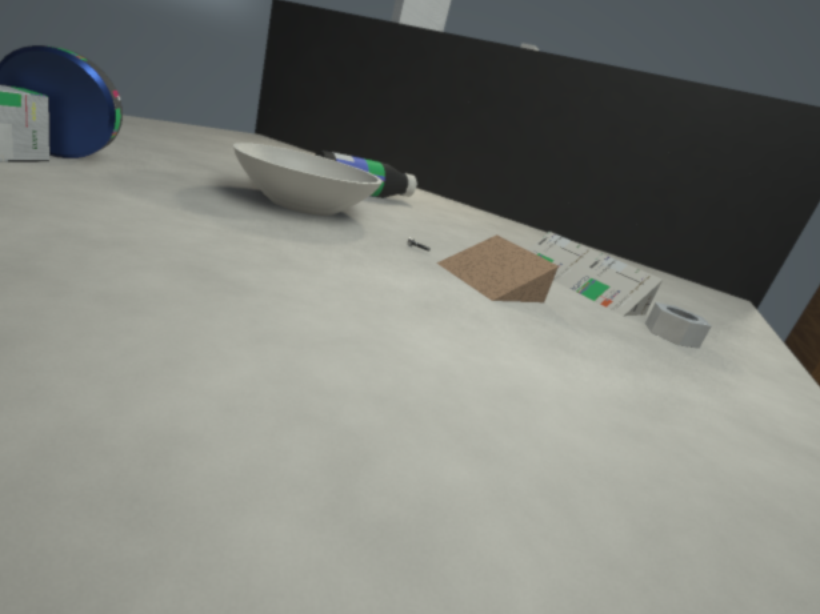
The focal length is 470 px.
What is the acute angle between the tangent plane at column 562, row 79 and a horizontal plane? 90 deg.
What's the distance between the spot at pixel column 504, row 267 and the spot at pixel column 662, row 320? 0.131 meters.
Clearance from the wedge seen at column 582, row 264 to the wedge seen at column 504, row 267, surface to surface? 0.068 meters.
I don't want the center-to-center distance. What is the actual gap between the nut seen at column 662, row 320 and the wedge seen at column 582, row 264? 0.015 meters.
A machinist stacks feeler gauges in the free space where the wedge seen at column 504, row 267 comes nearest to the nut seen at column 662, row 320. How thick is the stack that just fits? 0.089 meters.
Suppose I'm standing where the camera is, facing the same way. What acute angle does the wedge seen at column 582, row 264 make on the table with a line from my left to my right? 54 deg.
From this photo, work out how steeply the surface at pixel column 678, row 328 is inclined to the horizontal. 90 deg.
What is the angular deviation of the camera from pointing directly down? 69 deg.
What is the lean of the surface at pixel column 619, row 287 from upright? 49 deg.
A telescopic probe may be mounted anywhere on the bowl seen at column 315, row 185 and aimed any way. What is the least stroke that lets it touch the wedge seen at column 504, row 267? 0.100 meters.
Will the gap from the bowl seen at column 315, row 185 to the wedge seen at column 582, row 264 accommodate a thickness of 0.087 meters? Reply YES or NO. YES.
